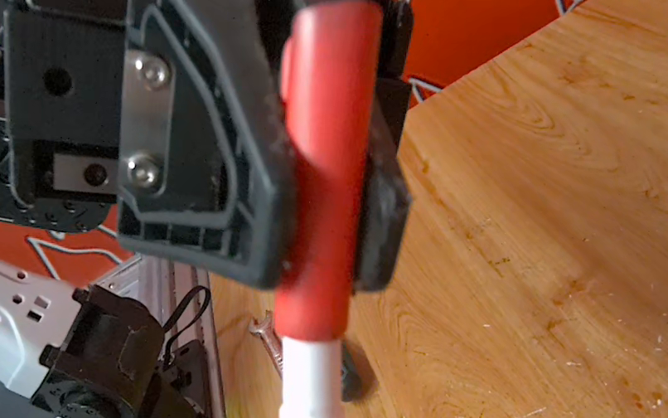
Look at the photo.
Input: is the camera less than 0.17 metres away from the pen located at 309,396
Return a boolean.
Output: true
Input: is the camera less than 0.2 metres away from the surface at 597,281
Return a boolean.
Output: false
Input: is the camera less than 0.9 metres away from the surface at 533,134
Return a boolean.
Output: true
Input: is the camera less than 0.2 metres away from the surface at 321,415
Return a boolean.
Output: true
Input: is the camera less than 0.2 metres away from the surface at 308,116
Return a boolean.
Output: true
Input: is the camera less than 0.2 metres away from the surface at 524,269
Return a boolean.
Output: false
